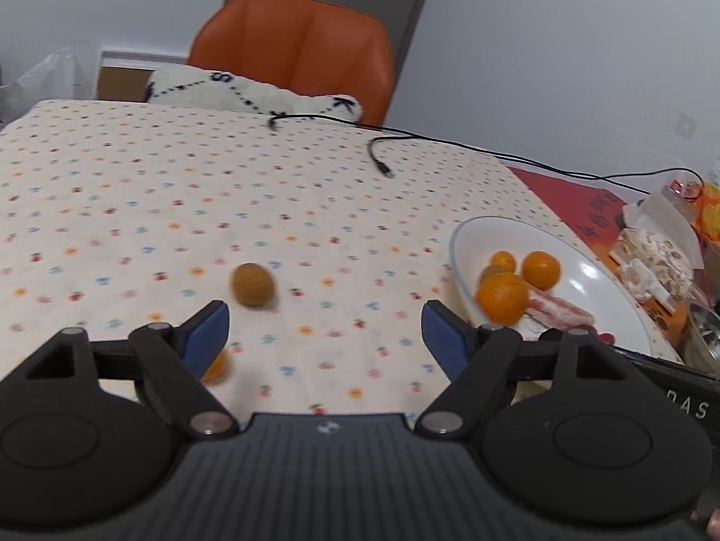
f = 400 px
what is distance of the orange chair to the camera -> Roughly 89.4 centimeters.
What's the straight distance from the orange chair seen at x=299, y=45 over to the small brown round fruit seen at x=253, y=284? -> It comes to 80.3 centimeters.
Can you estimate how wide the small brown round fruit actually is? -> My estimate is 2.5 centimeters.
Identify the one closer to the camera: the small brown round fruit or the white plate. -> The nearer one is the small brown round fruit.
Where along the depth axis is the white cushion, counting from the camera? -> Its depth is about 80.6 centimeters.
